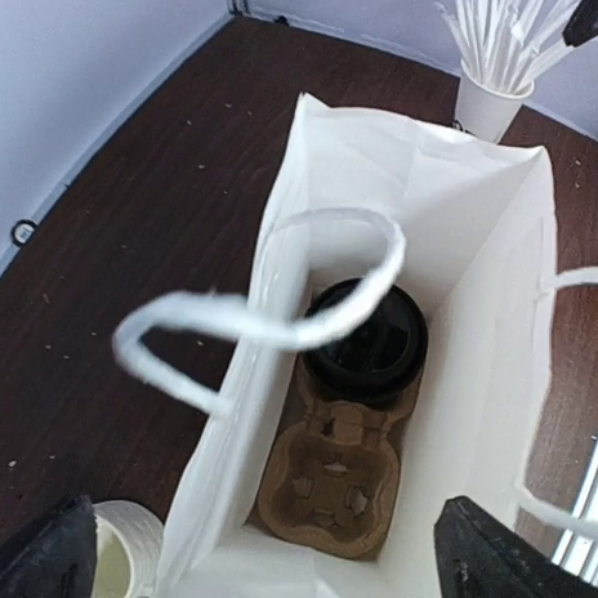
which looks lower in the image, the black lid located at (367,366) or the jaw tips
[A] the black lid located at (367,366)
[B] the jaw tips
B
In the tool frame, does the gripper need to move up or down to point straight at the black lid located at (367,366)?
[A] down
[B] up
A
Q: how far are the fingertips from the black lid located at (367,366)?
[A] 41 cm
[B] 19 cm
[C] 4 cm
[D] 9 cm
B
